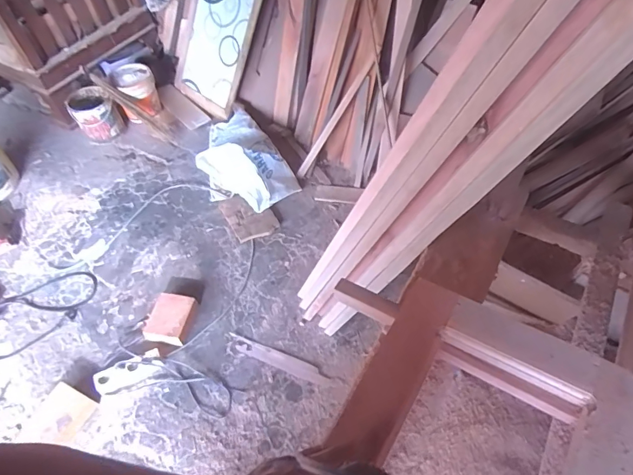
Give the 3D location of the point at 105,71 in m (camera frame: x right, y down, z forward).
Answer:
(-1.050, -0.829, 2.242)

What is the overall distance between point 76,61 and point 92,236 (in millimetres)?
851

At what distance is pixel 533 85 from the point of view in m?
0.55

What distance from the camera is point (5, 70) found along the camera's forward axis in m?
1.97

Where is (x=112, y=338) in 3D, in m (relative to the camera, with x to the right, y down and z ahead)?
(-0.687, 0.344, 1.471)

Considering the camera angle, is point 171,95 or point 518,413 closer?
point 518,413

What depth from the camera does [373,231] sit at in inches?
37.84

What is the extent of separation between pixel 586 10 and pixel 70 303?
1690mm

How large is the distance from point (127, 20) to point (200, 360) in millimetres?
1716

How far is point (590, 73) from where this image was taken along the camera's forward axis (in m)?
0.49

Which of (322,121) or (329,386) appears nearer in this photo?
(329,386)

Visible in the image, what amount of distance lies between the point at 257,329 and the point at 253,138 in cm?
84.3

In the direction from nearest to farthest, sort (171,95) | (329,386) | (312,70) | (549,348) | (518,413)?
1. (549,348)
2. (518,413)
3. (329,386)
4. (312,70)
5. (171,95)

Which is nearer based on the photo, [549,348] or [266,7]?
[549,348]

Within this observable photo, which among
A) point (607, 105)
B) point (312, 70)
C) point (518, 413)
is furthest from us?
point (312, 70)

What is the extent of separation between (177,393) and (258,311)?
367mm

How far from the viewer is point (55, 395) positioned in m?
1.36

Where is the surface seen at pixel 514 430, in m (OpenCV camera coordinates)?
(0.501, 0.487, 1.044)

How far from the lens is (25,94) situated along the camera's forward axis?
2.23 metres

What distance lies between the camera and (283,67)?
6.515ft

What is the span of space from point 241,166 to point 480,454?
4.280 feet

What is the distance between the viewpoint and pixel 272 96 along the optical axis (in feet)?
6.82

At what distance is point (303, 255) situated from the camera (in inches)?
65.81
